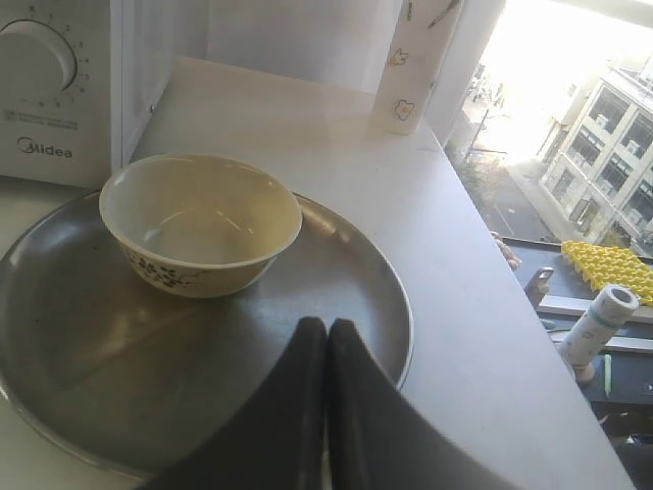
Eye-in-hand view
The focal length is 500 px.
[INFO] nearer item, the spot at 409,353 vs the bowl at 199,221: spot at 409,353
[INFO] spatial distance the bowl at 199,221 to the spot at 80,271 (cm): 7.9
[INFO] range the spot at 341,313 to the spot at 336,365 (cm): 21.2
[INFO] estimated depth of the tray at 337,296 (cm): 31.6
